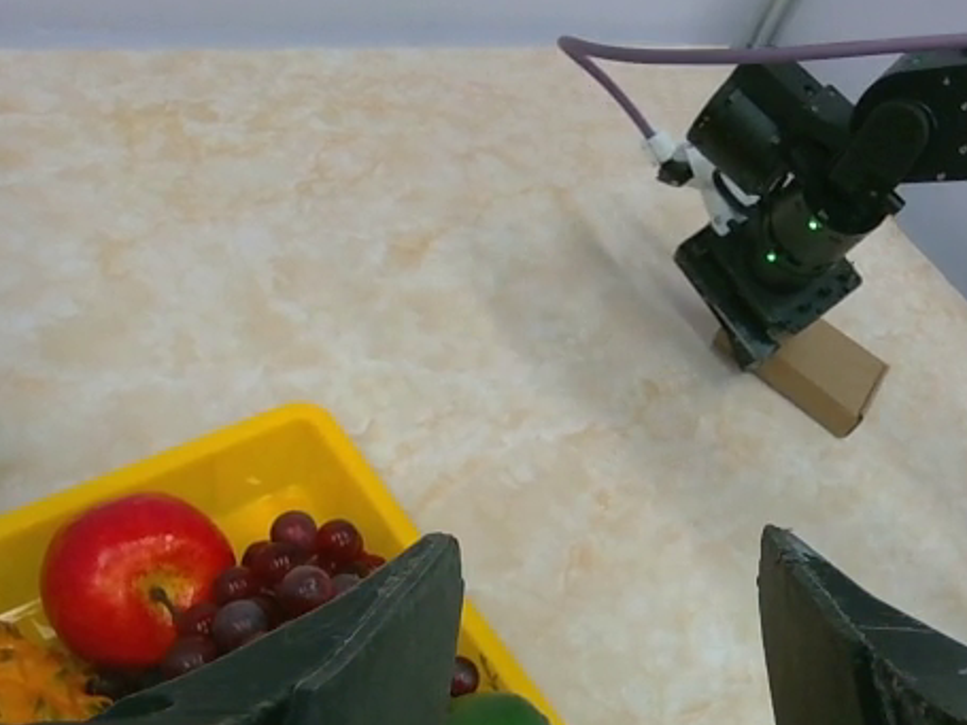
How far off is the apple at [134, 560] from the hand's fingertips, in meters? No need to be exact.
about 0.28 m
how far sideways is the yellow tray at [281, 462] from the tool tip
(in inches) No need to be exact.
left: 7 in
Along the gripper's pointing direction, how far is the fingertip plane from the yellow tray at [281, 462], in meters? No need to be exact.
about 0.20 m
